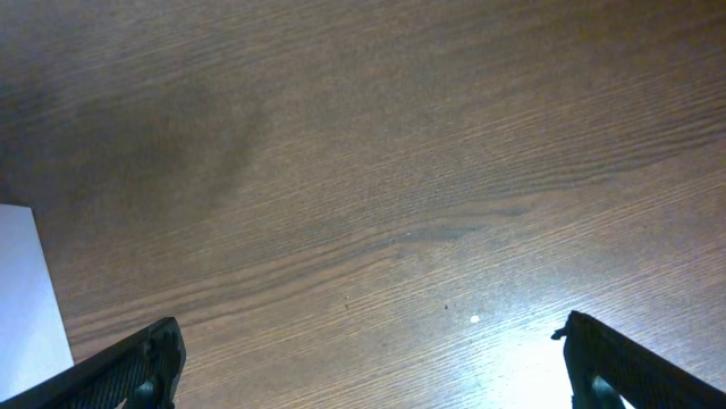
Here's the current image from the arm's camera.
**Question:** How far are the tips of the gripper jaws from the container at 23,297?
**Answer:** 239mm.

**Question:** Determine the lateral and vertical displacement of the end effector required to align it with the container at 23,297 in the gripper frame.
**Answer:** 203mm to the left, 71mm down.

